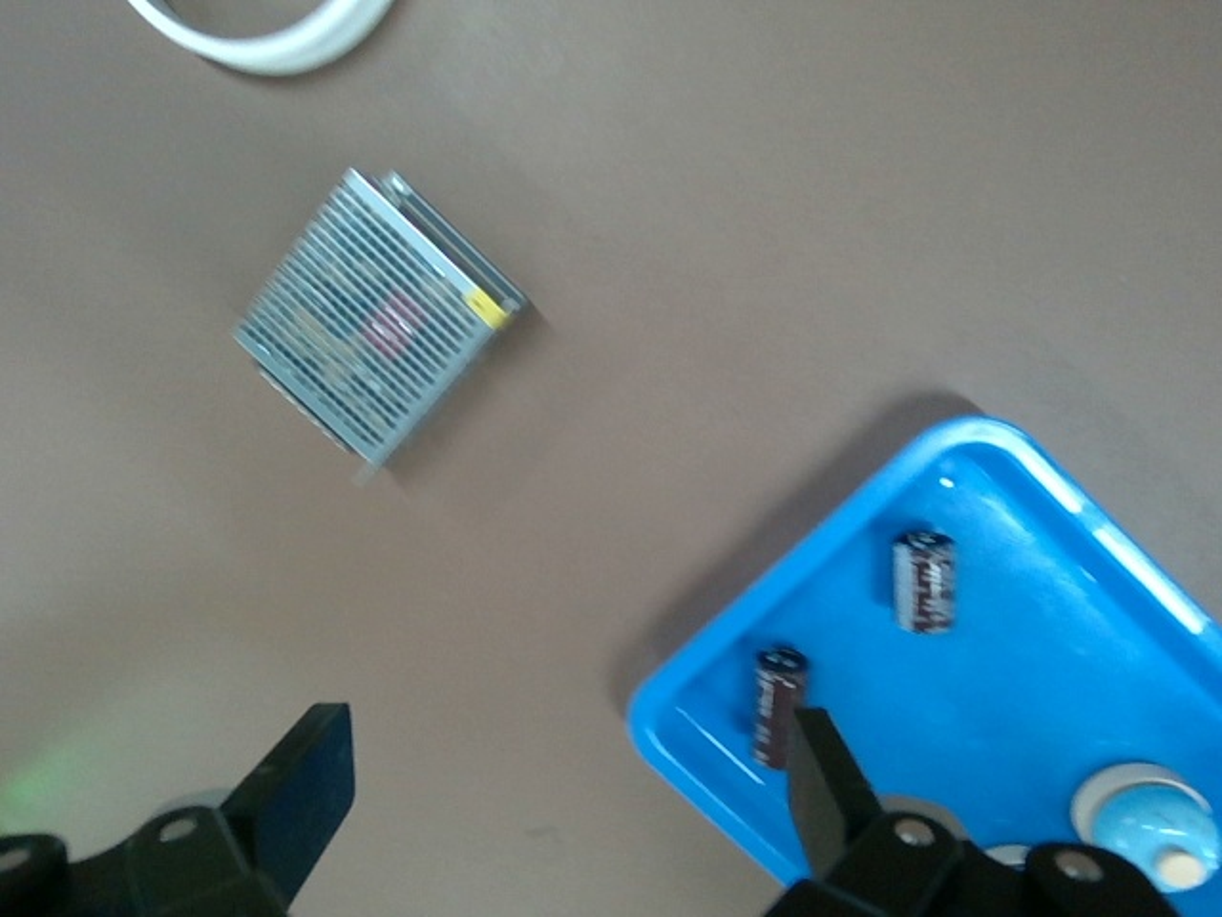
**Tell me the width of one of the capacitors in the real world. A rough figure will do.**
Roughly 3 centimeters.

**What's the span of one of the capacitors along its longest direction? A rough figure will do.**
Roughly 5 centimeters.

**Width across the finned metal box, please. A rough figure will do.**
Roughly 11 centimeters.

